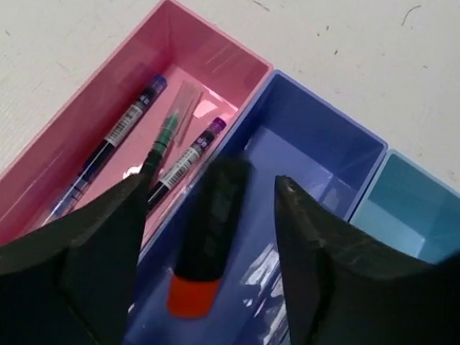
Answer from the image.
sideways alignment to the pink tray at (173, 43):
left: 1.1 inches
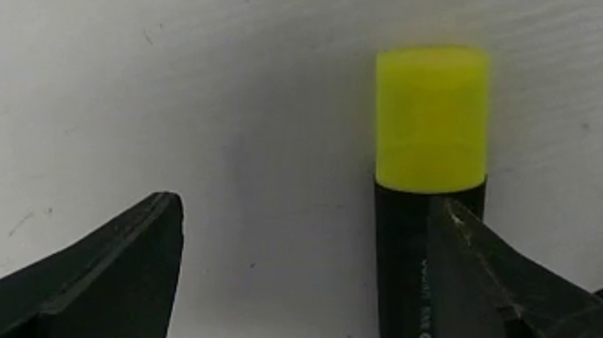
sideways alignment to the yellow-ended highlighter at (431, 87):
right: 1.1 inches
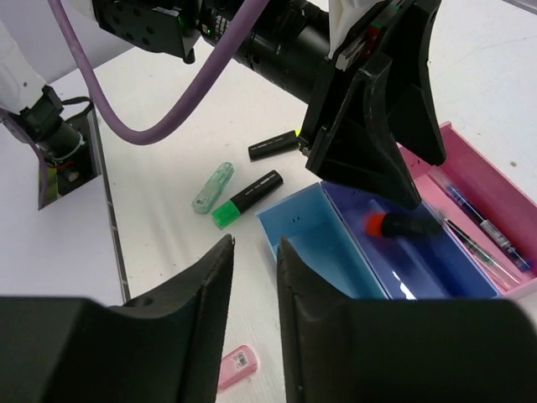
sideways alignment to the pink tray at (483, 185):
right: 8.7 inches
